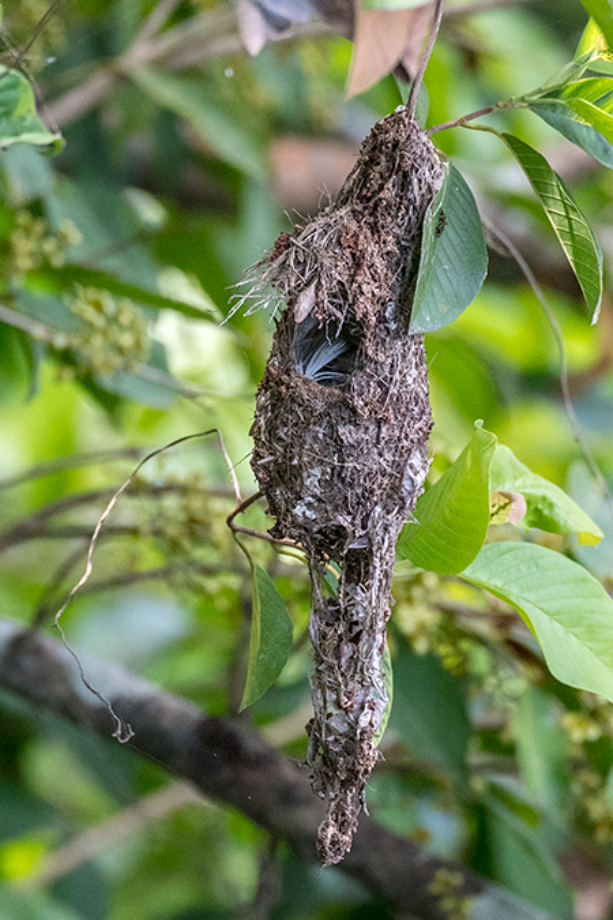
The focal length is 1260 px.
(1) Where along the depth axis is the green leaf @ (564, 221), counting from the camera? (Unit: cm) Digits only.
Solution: 41
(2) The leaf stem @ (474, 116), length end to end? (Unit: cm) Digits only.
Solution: 3
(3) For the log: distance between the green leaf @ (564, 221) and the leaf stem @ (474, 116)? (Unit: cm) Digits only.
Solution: 5
